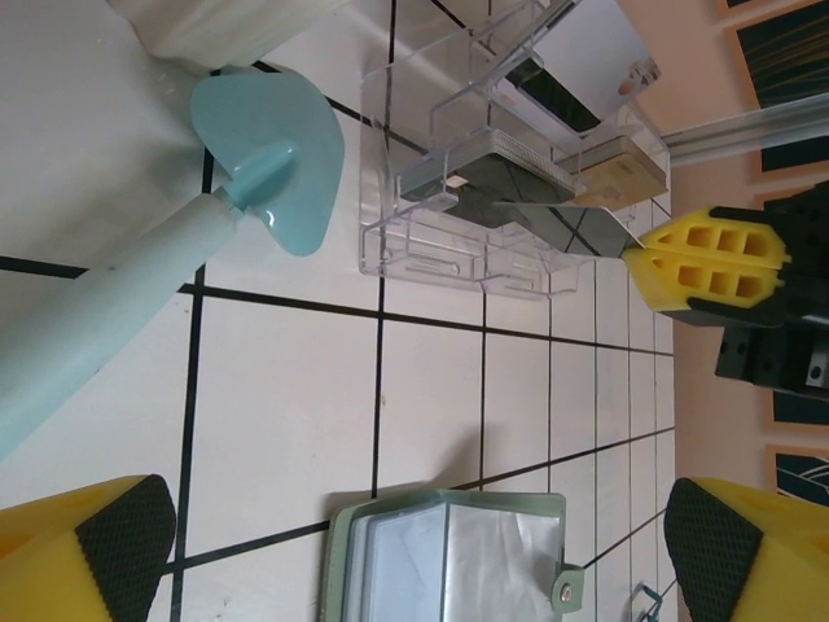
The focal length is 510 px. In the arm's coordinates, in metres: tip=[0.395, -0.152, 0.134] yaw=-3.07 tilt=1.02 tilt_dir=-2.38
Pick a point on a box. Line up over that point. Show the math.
Box: at (429, 232)
Going straight down, the gripper lands at: (129, 441)
Error right in the picture ≈ 0.157 m
Error up in the picture ≈ 0.105 m
Picture right, in the arm's axes = (cos(yaw), sin(yaw)) = (cos(-3.07), sin(-3.07)) = (-0.997, -0.072)
Picture up, in the arm's axes = (-sin(yaw), cos(yaw)) = (0.072, -0.997)
Move = error right × picture right + error up × picture up = 0.157 × (-0.997, -0.072) + 0.105 × (0.072, -0.997) = (-0.149, -0.116) m
Target = tip + move = (0.395, -0.152) + (-0.149, -0.116) = (0.246, -0.268) m
Length of the move = √((-0.149)² + (-0.116)²) = 0.189 m
Lined up already (within 0.02 m)? 0.189 ≥ 0.02, so no
